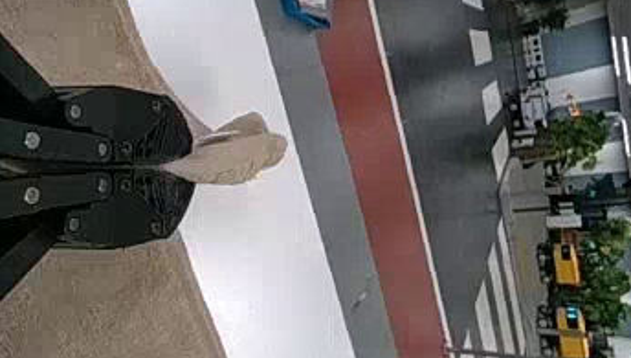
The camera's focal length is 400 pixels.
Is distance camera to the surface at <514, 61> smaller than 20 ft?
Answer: No
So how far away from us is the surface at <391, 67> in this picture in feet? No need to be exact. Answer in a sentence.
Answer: The depth is 10 ft.
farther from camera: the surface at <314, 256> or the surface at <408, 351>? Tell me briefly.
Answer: Farther: the surface at <408, 351>
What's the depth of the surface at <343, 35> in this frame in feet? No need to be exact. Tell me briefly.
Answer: Around 8 ft.
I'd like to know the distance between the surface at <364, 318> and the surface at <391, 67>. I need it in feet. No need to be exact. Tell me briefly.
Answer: Just about 6 ft.
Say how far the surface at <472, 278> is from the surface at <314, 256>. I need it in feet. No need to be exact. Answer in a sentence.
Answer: I'd say 14 ft.
